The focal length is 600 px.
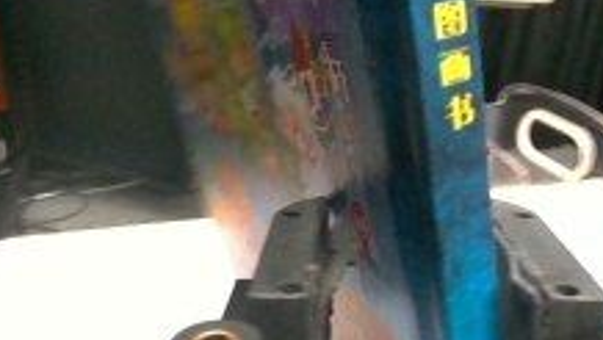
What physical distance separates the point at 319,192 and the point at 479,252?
3.8 cm

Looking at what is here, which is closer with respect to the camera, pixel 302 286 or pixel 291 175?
pixel 302 286

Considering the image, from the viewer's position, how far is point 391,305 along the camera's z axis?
0.09 m

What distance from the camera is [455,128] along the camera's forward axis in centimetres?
7.0

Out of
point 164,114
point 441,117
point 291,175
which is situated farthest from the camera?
point 164,114

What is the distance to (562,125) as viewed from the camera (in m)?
0.46

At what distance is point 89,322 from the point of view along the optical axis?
16.46 inches

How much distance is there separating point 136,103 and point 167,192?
1.305ft

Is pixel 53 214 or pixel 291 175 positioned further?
pixel 53 214

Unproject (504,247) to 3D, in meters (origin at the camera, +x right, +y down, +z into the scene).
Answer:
(0.030, 0.011, 0.085)

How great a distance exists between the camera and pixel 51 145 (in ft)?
6.64

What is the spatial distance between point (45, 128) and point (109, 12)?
19.65 inches

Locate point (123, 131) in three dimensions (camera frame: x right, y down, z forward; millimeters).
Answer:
(-535, -113, 1873)

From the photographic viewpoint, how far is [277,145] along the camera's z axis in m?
0.13

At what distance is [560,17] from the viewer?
2563 millimetres

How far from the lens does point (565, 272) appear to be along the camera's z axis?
0.08 meters

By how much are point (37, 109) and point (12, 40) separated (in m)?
0.22

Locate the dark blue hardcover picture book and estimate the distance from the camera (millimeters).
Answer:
[380, 131], 75 millimeters
